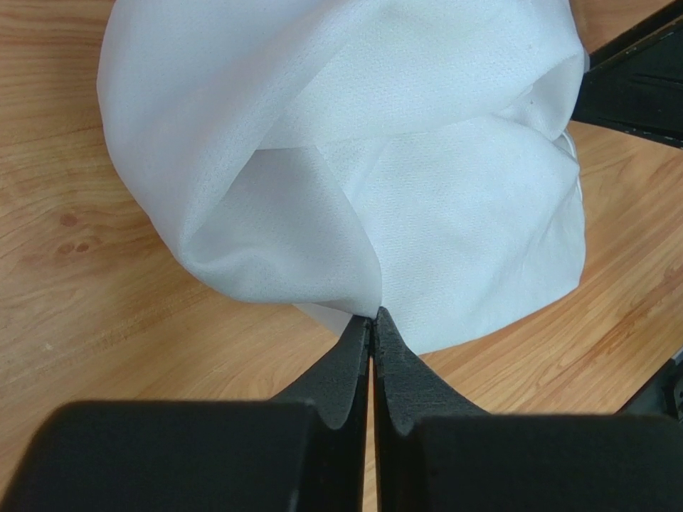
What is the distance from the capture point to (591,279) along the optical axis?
13.06 inches

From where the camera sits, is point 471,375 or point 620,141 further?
point 620,141

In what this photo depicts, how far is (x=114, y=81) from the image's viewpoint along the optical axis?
14.0cm

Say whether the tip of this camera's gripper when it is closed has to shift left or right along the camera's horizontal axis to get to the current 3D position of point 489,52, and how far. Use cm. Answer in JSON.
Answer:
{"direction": "right", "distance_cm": 4.5}

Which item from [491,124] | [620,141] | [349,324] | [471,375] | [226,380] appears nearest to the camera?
[349,324]

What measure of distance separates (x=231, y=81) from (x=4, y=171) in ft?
0.34

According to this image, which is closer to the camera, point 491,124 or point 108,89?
point 108,89

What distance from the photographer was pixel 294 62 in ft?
0.40

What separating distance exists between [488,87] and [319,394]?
0.455ft

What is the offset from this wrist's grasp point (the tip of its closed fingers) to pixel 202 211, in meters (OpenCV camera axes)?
(-0.047, -0.032, -0.022)

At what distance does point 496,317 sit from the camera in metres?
0.20

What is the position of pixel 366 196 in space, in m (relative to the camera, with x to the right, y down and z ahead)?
(0.009, -0.021, 0.166)

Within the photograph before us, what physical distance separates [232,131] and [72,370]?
4.94 inches

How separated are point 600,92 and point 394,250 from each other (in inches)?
5.12

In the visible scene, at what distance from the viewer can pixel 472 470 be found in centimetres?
3.0

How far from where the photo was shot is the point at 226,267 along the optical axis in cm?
13.9

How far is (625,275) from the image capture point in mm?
351

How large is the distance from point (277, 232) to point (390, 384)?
0.07 meters

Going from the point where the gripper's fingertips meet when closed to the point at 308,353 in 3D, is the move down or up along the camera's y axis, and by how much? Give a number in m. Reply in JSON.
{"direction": "down", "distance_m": 0.028}

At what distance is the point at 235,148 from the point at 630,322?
363 millimetres

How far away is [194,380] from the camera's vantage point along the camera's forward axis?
8.14 inches

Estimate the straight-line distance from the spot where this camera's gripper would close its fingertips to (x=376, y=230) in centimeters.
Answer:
3.4

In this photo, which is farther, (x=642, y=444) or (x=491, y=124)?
(x=491, y=124)

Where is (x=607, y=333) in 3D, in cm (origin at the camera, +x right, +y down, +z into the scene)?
(20.8, 6.1, 34.5)

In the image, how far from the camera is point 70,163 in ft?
0.60

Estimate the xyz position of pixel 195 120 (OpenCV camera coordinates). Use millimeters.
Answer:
(-40, -37, 130)

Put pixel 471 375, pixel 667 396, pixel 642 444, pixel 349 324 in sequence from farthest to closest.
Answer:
pixel 667 396
pixel 471 375
pixel 349 324
pixel 642 444
